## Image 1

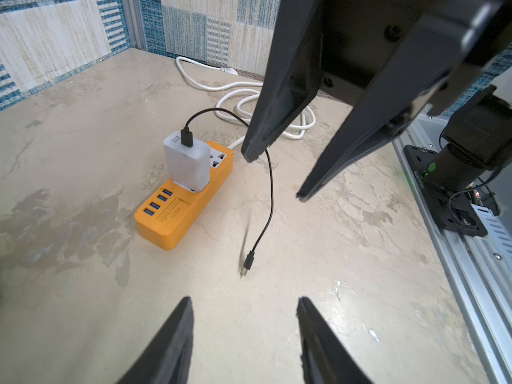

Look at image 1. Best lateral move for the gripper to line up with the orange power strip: left.
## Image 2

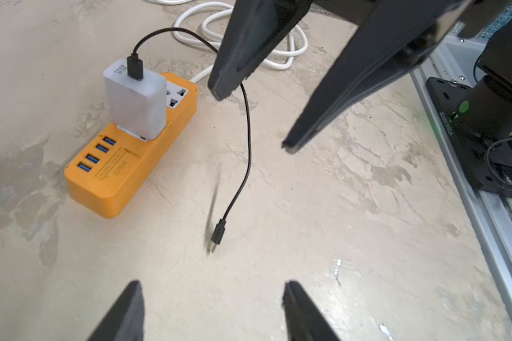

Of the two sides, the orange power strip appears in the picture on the left.
